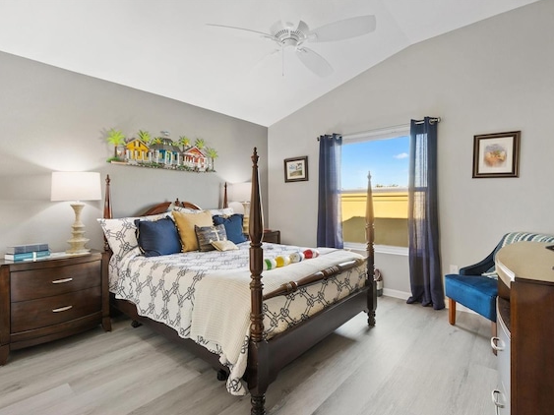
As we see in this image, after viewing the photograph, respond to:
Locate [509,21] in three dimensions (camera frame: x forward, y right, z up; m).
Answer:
(2.91, 2.29, 1.84)

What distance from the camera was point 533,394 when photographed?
0.98m

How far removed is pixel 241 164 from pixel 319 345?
2999mm

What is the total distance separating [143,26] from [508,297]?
3308 mm

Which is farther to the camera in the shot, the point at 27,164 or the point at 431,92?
the point at 431,92

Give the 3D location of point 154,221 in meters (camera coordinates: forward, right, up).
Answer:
(3.11, -1.26, -0.15)

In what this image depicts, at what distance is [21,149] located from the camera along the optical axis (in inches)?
109

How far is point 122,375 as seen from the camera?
216 cm

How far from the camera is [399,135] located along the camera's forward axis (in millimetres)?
3751

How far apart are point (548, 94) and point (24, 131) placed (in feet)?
15.9

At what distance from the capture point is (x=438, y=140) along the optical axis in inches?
132

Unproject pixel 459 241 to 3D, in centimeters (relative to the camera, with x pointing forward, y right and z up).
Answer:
(328, 201, -37)

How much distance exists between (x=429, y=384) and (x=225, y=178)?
3487 millimetres

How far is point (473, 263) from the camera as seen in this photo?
319cm

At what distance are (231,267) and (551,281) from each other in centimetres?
189

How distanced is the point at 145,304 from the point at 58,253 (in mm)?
1065

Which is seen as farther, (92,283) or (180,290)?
(92,283)

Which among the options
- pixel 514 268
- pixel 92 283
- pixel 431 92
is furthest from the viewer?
pixel 431 92

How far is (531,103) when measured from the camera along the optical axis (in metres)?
2.81

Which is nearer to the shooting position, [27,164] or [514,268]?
[514,268]

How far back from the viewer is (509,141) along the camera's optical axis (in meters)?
2.93

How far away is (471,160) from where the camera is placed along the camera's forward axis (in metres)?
3.16

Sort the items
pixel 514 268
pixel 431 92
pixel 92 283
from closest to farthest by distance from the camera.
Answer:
pixel 514 268 → pixel 92 283 → pixel 431 92
